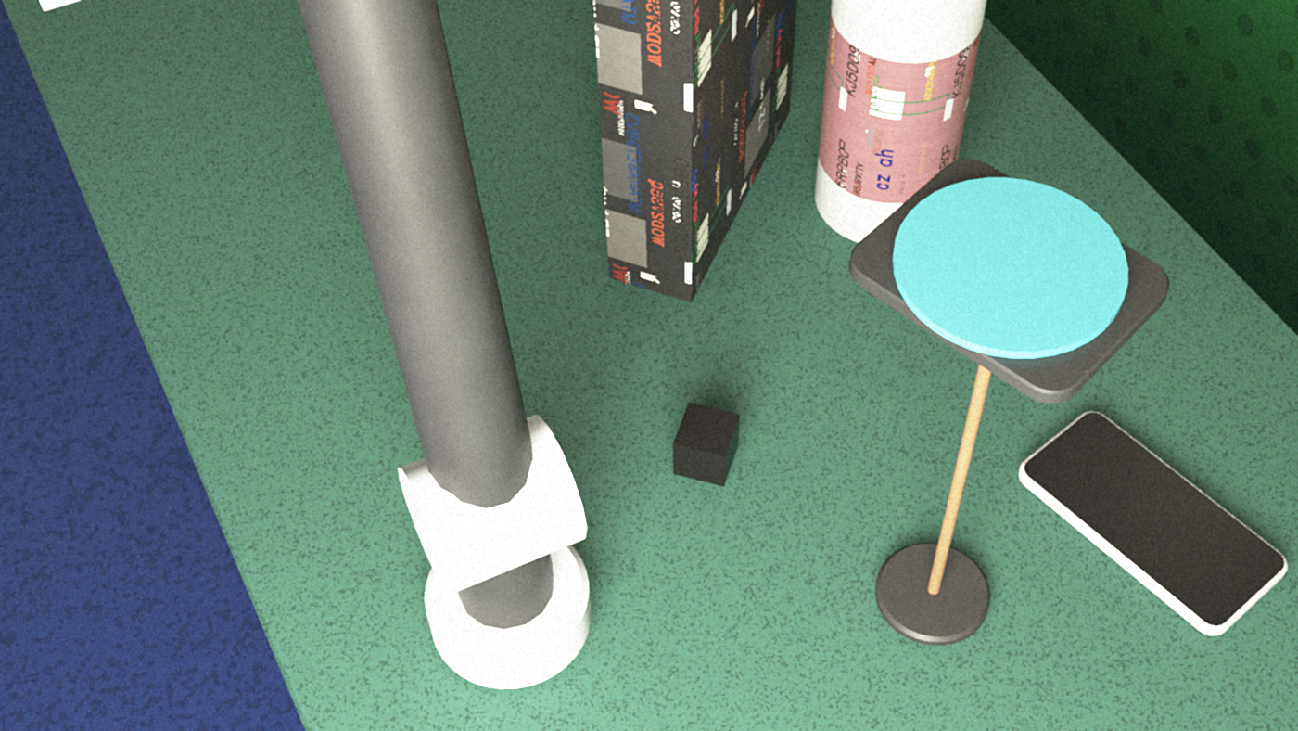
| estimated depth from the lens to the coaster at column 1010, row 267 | 67.6 cm |
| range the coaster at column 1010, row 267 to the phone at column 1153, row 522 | 29.9 cm |
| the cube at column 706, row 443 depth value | 92.3 cm |
